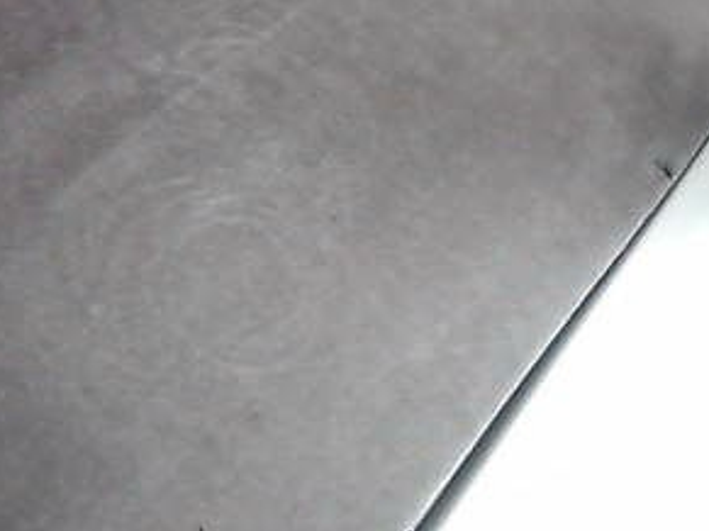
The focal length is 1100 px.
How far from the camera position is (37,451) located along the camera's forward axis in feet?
1.010

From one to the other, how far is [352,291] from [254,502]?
7.7 centimetres

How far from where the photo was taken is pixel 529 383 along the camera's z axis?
38.2 centimetres

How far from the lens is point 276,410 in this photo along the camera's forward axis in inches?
13.32

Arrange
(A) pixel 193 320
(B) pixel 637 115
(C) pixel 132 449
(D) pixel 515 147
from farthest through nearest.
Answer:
(B) pixel 637 115 > (D) pixel 515 147 > (A) pixel 193 320 > (C) pixel 132 449

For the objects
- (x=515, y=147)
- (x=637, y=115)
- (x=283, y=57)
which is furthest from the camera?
(x=637, y=115)

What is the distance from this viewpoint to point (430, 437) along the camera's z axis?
0.356 meters

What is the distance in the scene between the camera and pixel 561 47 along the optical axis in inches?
17.50

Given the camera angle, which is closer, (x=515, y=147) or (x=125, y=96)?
(x=125, y=96)

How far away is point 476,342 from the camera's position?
0.376 meters

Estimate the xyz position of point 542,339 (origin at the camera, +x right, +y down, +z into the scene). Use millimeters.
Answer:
(66, 26, 388)

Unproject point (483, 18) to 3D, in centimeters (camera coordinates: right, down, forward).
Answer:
(5.0, -9.5, 43.2)

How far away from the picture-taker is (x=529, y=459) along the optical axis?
0.369 metres

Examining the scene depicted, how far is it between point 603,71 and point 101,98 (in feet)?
0.666

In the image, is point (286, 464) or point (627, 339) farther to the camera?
point (627, 339)

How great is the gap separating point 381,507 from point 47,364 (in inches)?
4.14

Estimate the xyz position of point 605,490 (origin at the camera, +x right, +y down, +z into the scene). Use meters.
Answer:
(0.087, 0.079, 0.377)

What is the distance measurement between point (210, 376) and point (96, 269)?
4.4 centimetres

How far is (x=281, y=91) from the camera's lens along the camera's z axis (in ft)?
1.250

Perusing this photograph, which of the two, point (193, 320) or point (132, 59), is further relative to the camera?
point (132, 59)

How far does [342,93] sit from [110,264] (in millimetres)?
105

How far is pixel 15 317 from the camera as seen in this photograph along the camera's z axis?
31.9cm

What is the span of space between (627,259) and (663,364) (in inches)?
1.71
